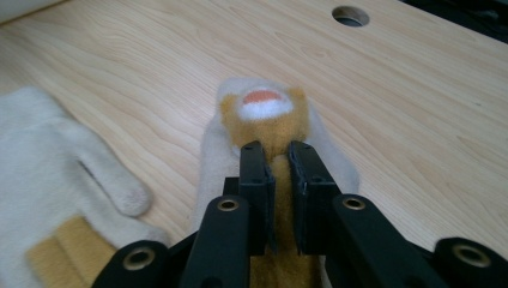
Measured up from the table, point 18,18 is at 0.0 centimetres.
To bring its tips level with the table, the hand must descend 9.1 centimetres.
